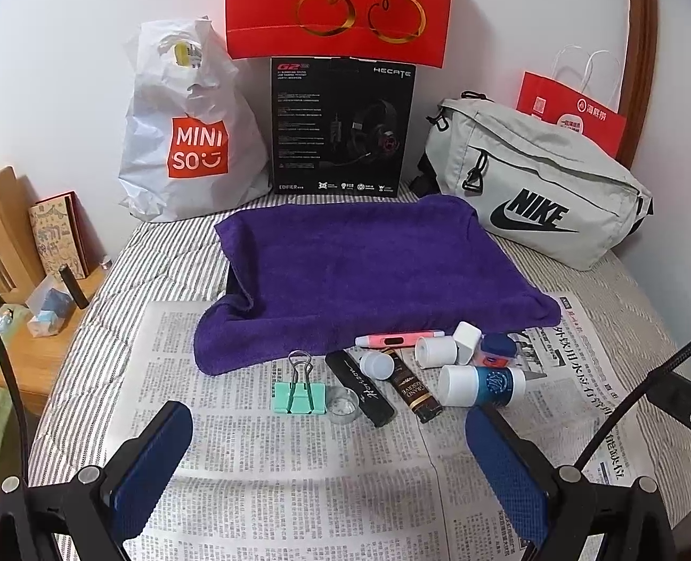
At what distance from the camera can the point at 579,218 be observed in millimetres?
401

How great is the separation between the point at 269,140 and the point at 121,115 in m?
0.33

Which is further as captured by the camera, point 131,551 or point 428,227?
point 428,227

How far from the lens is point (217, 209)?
1.555 ft

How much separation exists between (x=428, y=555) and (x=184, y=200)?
1.674 feet

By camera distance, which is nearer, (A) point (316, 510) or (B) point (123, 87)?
(A) point (316, 510)

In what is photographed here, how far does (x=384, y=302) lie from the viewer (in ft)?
1.15

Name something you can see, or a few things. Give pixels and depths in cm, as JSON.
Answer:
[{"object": "newspaper", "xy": [282, 500], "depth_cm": 18.4}, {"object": "grey Nike pouch", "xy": [537, 191], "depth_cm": 41.7}, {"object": "purple towel", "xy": [362, 271], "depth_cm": 38.7}, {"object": "black headset box", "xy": [343, 128], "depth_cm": 46.5}, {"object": "pink pen", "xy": [399, 340], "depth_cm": 30.0}, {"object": "blue label", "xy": [481, 386], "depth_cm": 24.5}]

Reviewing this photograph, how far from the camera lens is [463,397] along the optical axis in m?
0.24

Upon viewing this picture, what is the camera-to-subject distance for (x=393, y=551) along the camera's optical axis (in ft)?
0.54

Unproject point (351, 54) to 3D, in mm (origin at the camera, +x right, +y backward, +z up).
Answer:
(13, -384, 323)

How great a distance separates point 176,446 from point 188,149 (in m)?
0.41

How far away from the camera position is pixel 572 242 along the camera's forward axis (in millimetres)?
424

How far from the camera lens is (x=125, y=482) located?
0.177ft

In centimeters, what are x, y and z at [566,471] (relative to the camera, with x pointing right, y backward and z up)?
(5.9, -6.0, -4.8)

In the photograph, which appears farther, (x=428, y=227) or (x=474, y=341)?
(x=428, y=227)

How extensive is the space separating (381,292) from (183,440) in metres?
0.29

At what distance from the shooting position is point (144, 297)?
13.35 inches
